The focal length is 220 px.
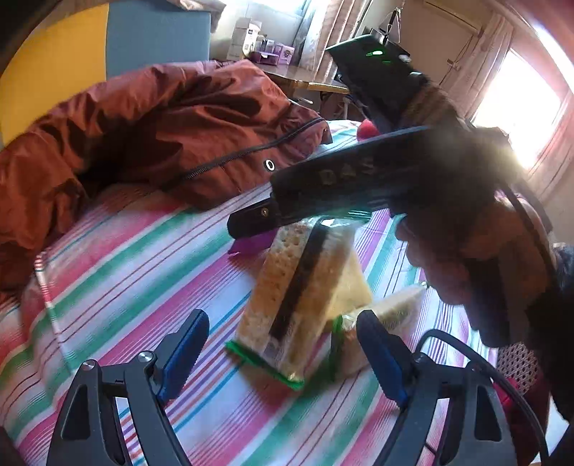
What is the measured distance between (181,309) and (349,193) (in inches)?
5.31

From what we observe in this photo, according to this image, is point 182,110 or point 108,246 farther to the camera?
point 182,110

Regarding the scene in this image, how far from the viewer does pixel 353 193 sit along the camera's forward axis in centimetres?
7.7

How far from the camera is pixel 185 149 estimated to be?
0.178 meters

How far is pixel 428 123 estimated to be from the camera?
0.068 meters

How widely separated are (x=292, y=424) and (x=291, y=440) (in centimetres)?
1.3

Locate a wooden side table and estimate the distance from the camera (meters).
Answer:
(305,81), 0.656 meters

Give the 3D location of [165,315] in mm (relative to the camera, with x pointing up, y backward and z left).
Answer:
(-46, -138, 83)

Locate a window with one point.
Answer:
[517,104]

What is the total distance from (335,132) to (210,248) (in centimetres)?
38.7

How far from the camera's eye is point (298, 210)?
8.8 centimetres

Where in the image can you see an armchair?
[107,47]

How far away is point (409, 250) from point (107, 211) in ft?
0.841

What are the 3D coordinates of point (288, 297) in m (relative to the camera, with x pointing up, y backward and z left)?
(-0.026, -0.121, -0.004)

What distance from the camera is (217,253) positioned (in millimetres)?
181

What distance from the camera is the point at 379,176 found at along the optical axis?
0.233ft

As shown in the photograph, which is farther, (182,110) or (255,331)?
(182,110)

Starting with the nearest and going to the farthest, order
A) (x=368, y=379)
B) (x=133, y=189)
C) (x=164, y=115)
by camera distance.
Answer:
(x=368, y=379) → (x=164, y=115) → (x=133, y=189)

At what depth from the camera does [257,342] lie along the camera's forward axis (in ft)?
0.397

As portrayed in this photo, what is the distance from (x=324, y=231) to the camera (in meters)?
0.123
